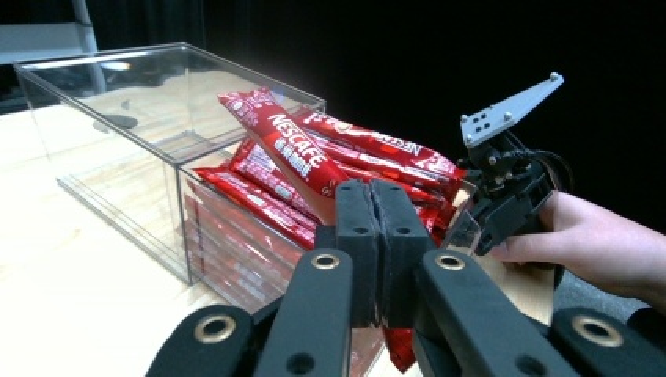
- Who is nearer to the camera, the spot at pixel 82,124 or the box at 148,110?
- Looks like the spot at pixel 82,124.
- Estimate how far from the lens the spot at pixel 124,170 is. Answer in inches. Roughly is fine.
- 9 inches from the camera.
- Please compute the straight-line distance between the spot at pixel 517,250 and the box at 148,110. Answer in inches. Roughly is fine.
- I get 15 inches.
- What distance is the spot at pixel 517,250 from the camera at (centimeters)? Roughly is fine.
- Somewhere near 29 centimeters.
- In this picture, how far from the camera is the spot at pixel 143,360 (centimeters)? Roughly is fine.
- Close to 21 centimeters.
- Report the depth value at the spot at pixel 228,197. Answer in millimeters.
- I'd estimate 202 millimeters.
